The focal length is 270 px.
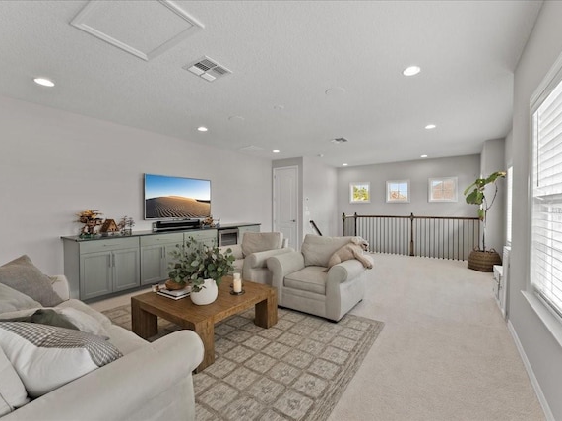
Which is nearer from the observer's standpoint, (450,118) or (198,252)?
(198,252)

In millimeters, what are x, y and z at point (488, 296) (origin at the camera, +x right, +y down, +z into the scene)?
(2867, 1187, 3651)

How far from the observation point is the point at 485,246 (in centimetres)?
526

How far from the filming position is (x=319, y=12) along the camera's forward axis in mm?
1787

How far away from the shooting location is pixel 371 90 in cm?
292

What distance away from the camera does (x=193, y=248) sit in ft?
8.16

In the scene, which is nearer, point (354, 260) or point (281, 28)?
point (281, 28)

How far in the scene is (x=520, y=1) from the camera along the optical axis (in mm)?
1689

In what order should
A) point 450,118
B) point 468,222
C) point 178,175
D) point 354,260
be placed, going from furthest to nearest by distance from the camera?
point 468,222 → point 178,175 → point 450,118 → point 354,260

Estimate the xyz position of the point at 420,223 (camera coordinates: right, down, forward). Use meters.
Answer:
(3.88, 0.37, 7.38)

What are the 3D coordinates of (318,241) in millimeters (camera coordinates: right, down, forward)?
(510, 419, 3619)

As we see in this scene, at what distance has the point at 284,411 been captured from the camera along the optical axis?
1.65 metres

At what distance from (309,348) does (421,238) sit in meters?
6.29

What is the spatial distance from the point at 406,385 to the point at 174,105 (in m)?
3.73

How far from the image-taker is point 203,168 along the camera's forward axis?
18.0 ft

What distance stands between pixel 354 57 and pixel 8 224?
13.9 ft

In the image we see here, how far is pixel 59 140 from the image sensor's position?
3.63 m

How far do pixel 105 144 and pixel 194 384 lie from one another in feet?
12.1

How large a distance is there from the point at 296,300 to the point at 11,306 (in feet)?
7.80

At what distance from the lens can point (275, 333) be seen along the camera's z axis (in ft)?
8.62

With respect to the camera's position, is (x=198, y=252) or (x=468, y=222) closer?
(x=198, y=252)

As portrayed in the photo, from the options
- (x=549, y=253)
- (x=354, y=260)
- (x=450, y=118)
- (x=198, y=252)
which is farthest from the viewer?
(x=450, y=118)

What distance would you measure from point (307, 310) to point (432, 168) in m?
6.15
